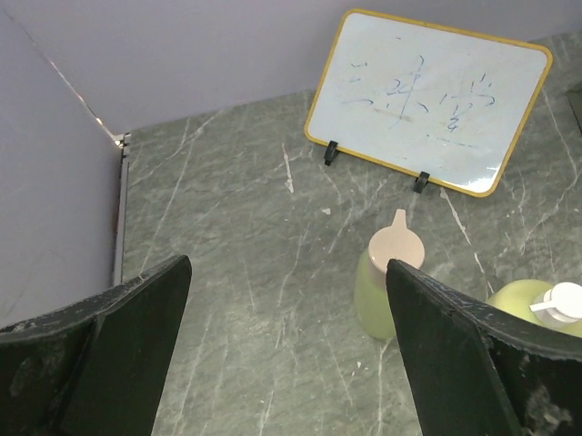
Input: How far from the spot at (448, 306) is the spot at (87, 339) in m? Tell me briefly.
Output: Roughly 0.087 m.
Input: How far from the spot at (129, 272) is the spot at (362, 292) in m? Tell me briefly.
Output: Roughly 0.357 m.
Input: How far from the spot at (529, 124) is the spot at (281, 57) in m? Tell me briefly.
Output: Roughly 0.429 m.
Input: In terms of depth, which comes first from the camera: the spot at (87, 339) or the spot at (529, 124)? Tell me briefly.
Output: Should be the spot at (87, 339).
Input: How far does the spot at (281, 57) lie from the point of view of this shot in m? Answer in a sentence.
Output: Its depth is about 0.614 m.
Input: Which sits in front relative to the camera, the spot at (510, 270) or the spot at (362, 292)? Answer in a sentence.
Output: The spot at (362, 292) is the nearer one.
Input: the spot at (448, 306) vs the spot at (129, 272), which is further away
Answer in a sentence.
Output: The spot at (129, 272) is the more distant one.
